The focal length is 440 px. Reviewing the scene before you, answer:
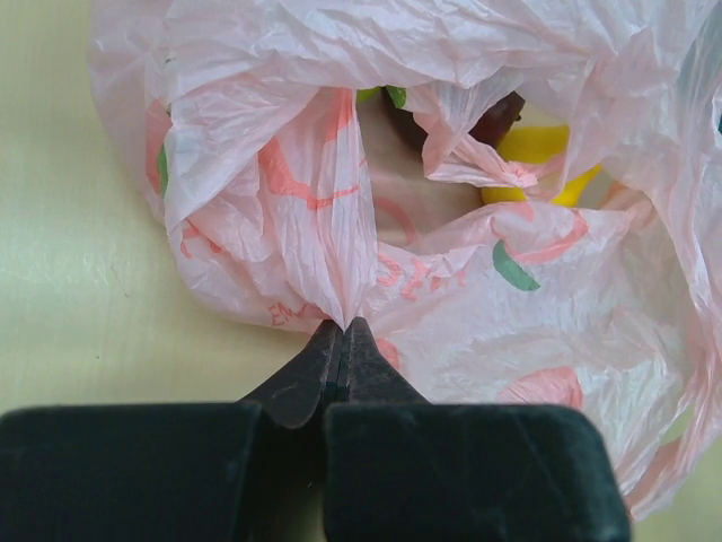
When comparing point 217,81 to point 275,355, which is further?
point 275,355

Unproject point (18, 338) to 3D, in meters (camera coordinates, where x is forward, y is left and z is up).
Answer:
(0.190, 0.151, -0.026)

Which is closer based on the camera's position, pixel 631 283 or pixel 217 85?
pixel 217 85

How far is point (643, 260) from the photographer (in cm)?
24.0

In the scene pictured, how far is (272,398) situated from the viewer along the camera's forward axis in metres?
0.08

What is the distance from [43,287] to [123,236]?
0.04 meters

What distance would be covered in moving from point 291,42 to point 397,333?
120 mm

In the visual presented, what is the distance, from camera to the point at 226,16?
0.12m

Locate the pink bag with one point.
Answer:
(272, 192)

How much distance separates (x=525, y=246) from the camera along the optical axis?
0.724 feet

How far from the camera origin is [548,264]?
0.740 feet

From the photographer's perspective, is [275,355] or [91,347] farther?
[275,355]

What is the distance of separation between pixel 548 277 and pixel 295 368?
171 millimetres

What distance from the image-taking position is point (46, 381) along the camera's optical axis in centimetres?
19.3

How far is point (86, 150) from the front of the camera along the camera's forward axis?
0.21m

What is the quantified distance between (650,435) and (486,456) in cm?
24.4

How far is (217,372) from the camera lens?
0.748 ft

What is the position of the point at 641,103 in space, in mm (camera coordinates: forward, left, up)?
(204, -129, 81)
